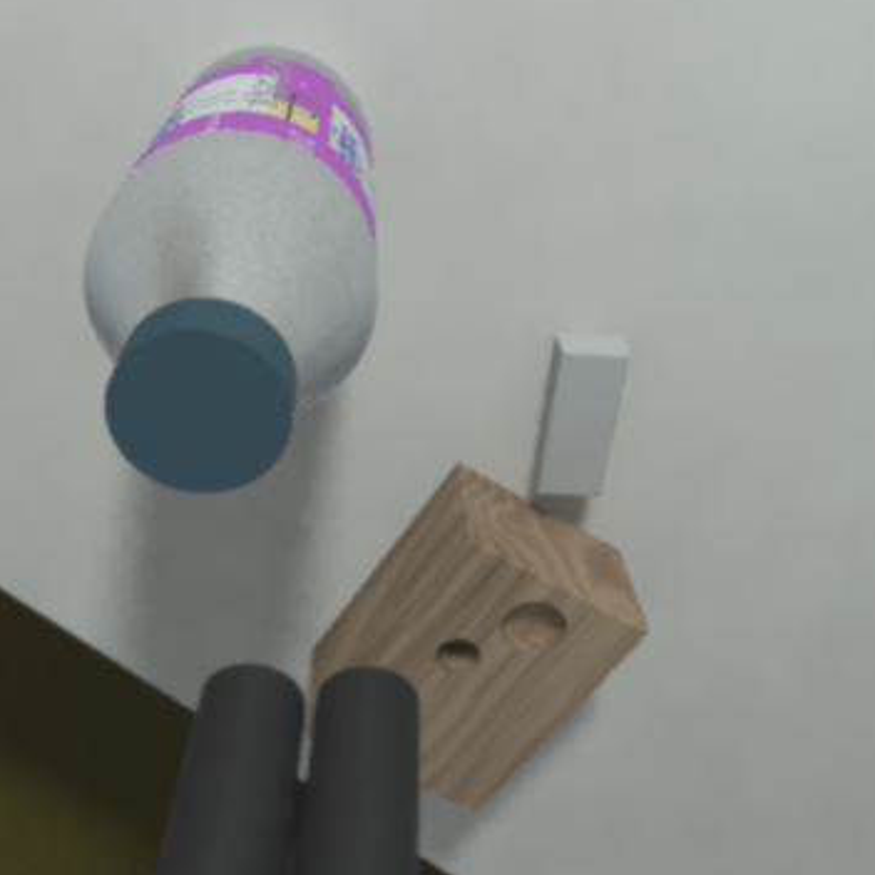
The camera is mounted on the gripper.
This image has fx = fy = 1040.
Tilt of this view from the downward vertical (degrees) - 31°
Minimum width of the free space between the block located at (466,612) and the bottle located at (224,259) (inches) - 3.7 inches
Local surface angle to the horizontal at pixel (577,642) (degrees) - 1°
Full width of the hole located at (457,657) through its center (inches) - 0.6 inches
